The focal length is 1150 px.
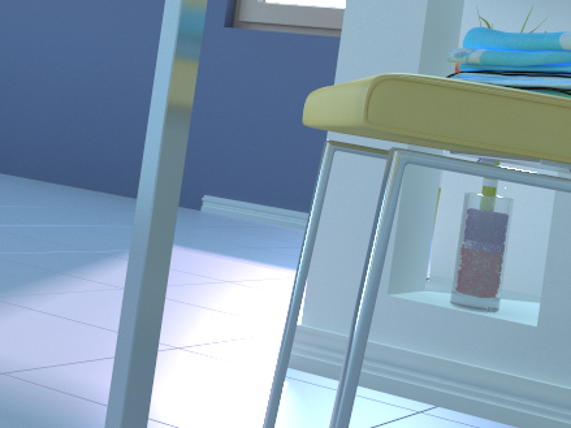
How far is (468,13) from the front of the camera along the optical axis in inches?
75.9

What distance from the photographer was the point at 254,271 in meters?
2.76

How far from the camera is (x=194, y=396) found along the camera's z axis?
142 centimetres

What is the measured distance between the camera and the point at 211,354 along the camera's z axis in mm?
1691

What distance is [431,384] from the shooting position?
5.12ft

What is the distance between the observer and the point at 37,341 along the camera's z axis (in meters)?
1.61

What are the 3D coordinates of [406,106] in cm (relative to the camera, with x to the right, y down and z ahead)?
(8, -7, 78)

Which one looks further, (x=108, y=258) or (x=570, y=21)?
(x=108, y=258)

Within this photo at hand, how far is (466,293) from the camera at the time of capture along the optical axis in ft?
5.12

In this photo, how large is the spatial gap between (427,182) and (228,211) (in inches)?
108

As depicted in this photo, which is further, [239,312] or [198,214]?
[198,214]

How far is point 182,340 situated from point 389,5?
0.59 m

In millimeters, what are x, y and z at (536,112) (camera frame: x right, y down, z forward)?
(173, -70, 789)

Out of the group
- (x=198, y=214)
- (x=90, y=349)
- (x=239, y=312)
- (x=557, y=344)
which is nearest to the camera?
(x=557, y=344)

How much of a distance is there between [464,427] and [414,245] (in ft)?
0.99

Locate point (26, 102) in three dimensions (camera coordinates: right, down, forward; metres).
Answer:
(-1.11, -0.48, 4.93)

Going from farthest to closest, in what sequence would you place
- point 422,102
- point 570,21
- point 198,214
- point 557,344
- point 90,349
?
point 198,214 → point 570,21 → point 90,349 → point 557,344 → point 422,102

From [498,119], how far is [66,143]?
13.7 ft

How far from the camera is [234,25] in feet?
14.6

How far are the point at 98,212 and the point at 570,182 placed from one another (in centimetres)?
306

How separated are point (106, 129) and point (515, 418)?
3418 millimetres

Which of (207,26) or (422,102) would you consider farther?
(207,26)

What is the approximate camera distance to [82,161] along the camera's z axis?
15.6 feet
